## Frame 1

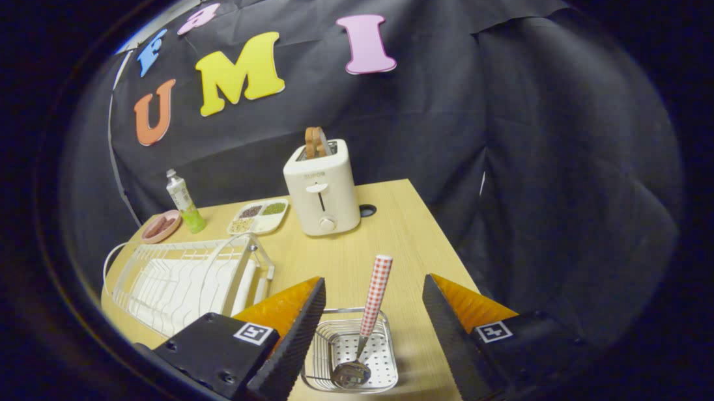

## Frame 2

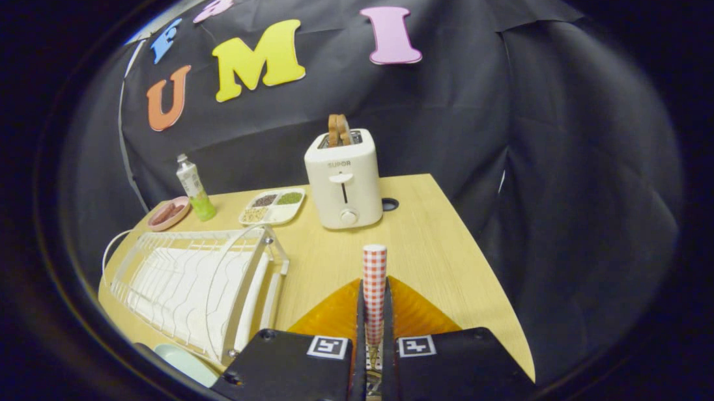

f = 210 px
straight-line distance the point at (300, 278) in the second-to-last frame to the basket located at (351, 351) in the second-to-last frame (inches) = 6.4
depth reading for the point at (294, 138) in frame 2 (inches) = 24.7
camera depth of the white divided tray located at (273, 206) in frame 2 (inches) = 19.3
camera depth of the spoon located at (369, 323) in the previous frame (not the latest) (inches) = 5.3
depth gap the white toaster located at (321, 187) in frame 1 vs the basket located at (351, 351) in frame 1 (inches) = 6.8
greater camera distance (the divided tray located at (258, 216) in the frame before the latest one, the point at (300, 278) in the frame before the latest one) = divided tray located at (258, 216) in the frame before the latest one
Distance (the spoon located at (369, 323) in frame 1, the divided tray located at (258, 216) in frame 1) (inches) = 17.9
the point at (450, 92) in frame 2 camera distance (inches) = 21.8
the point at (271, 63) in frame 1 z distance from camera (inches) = 19.9
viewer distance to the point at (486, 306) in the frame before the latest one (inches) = 3.2
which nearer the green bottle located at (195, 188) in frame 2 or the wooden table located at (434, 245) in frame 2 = wooden table
